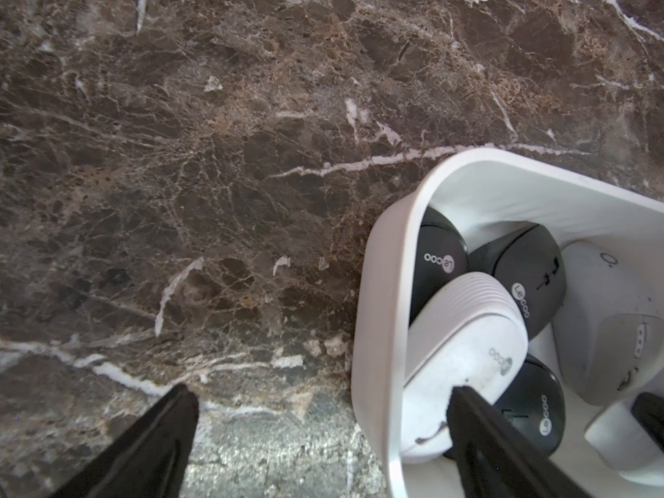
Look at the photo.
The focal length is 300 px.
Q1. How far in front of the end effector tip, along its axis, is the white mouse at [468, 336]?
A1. Looks like 1.4 inches.

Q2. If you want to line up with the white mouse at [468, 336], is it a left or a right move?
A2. Hmm, right.

